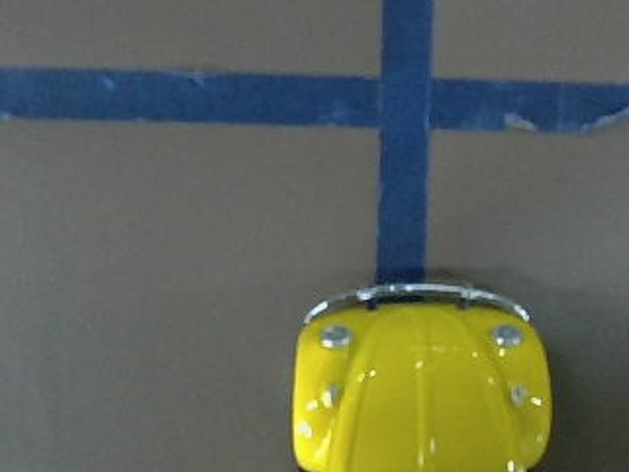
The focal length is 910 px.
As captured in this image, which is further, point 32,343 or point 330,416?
point 32,343

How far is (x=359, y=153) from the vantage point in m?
0.181

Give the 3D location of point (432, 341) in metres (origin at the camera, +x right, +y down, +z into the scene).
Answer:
(0.021, 0.019, 0.163)

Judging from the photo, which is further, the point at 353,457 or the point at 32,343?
the point at 32,343

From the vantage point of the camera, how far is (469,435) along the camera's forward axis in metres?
0.157

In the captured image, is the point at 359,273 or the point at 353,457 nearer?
the point at 353,457

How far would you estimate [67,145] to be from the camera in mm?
181

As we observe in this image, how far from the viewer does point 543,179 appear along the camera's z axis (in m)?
0.181

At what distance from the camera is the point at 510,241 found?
18.2cm

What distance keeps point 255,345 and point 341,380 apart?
2.8 cm

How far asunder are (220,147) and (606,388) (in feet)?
0.304

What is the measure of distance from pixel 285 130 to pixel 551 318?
6.6cm

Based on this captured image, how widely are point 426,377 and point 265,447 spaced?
4.4 cm

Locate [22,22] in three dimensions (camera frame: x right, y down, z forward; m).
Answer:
(-0.056, -0.041, 0.180)

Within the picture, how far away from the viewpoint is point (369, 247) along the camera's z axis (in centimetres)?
18.3

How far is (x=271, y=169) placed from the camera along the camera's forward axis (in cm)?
18.1

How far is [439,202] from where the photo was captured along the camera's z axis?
182 millimetres

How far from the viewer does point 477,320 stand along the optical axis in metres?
0.169

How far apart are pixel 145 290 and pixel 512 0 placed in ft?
0.302

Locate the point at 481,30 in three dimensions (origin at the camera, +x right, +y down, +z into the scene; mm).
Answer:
(32, -40, 179)

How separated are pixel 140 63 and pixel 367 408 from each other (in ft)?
0.262
